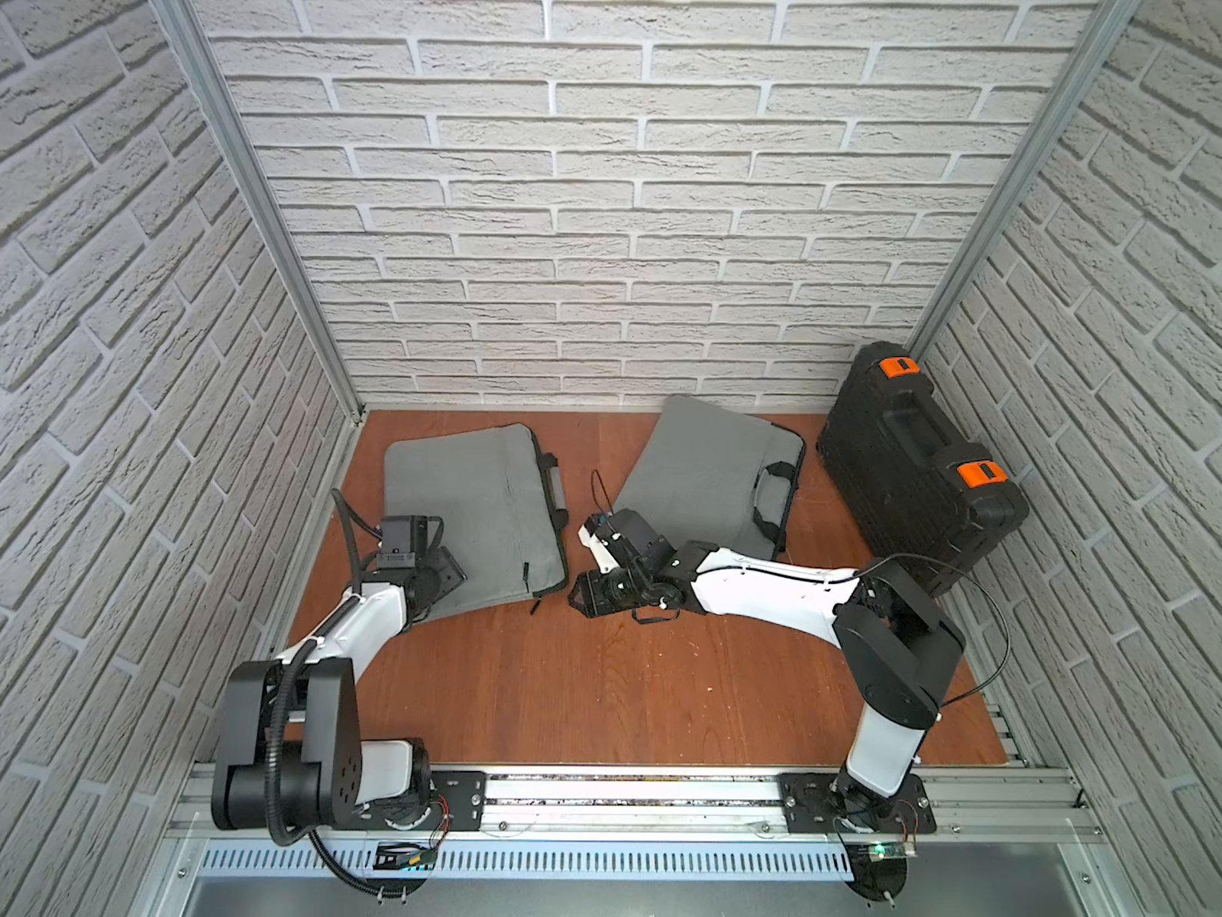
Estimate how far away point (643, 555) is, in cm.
69.9
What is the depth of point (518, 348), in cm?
115.6
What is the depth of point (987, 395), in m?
0.943
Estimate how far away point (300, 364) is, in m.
1.049
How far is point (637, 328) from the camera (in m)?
1.116
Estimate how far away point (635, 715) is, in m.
0.832
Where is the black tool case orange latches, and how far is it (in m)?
(918, 492), 0.855 m
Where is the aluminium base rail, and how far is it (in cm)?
(670, 806), 76.7 cm
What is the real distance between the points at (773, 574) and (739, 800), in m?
0.409
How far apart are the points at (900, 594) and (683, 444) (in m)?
0.653
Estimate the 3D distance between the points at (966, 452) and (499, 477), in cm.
77.3
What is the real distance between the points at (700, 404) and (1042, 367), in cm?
60.0
